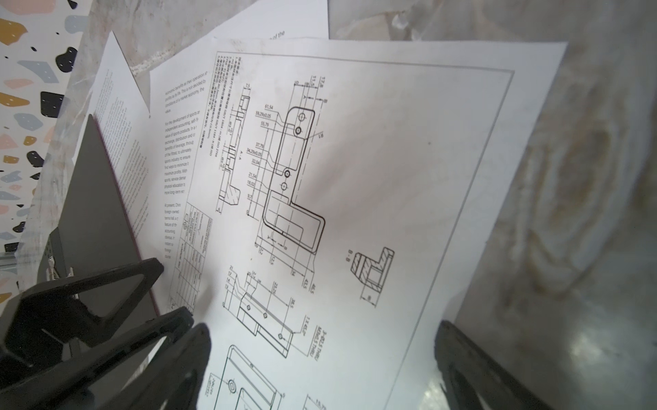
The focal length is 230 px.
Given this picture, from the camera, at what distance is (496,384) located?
0.208 feet

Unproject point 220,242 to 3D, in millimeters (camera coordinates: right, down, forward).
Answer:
(-75, 27, 168)

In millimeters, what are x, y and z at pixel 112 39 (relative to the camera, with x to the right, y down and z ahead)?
(-264, -193, 287)

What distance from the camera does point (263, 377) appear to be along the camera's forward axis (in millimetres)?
144

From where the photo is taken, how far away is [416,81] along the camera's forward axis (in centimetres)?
10.0

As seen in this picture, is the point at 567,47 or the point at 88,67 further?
the point at 88,67

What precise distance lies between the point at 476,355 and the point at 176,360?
0.10 metres

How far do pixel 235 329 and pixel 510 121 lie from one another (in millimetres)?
186

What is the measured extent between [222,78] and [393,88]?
13.0 centimetres

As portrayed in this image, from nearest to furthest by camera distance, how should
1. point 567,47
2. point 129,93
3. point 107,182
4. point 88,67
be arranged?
point 567,47, point 129,93, point 107,182, point 88,67

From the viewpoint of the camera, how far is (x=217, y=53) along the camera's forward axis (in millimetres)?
174

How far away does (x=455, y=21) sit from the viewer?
93 millimetres

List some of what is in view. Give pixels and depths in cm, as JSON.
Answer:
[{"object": "folder", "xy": [96, 198], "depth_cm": 30.0}, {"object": "drawing sheet", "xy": [373, 178], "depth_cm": 11.0}]

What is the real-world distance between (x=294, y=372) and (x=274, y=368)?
0.02 metres

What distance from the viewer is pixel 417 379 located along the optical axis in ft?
0.32

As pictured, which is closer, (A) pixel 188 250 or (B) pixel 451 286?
(B) pixel 451 286

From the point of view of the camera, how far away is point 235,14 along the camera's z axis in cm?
16.4

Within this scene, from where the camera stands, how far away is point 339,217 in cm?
11.8
